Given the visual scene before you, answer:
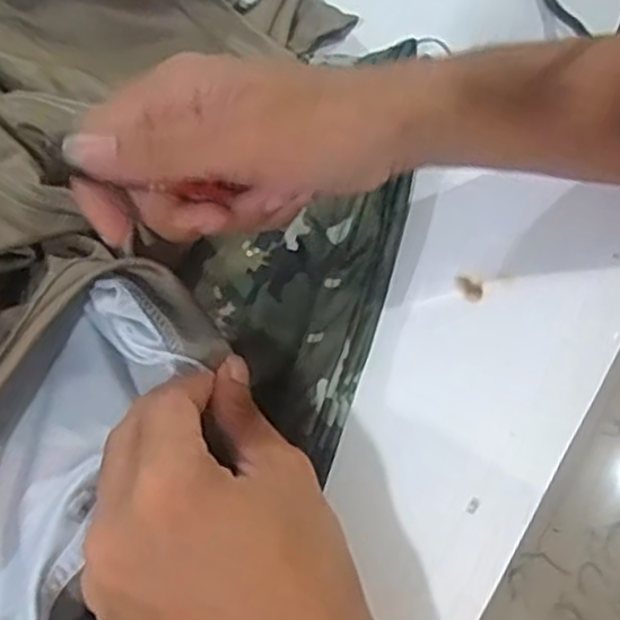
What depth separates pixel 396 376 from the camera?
347 millimetres

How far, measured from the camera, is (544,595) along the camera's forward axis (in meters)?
1.045

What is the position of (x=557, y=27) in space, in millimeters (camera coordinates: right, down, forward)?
(152, -173, 457)

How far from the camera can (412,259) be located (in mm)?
382

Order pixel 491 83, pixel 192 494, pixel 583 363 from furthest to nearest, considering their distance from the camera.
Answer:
pixel 583 363 > pixel 491 83 > pixel 192 494

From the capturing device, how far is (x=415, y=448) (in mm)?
327

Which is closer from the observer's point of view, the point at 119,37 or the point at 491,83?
the point at 491,83

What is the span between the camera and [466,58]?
0.311 metres

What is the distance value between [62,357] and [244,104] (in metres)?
0.140

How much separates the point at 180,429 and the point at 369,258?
0.144 metres

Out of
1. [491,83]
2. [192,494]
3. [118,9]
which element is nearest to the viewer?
[192,494]

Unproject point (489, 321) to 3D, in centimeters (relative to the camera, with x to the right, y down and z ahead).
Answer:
(8.7, 0.5, 36.2)

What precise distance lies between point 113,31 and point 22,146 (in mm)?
133

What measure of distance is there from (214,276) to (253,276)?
0.019 m

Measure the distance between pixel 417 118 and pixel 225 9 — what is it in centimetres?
18.9

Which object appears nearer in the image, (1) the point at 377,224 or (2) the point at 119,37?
(1) the point at 377,224

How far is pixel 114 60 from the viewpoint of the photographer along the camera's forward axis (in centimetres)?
44.3

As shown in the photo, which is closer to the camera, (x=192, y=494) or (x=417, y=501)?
(x=192, y=494)

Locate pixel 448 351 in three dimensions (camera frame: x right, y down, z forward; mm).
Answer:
(66, 19, 354)

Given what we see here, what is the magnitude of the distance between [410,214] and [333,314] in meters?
0.082

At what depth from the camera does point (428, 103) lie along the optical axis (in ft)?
0.993

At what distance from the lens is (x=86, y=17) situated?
44.0 centimetres

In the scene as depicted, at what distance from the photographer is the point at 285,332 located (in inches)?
13.99
